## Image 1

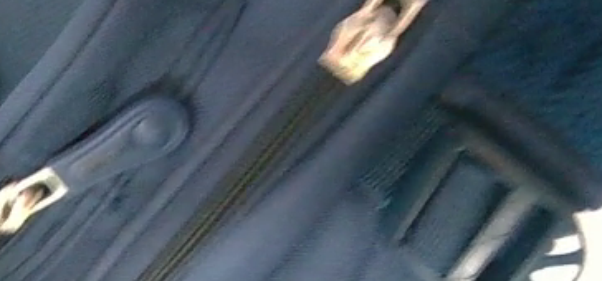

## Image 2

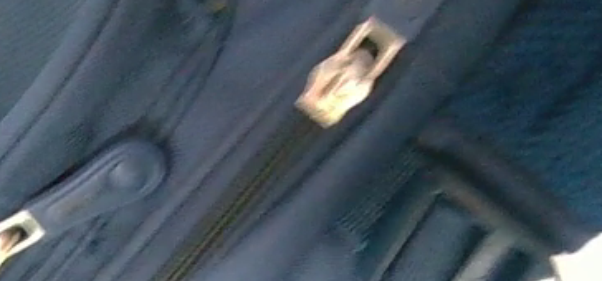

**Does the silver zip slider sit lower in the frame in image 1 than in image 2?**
no

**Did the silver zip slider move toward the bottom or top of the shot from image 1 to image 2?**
bottom

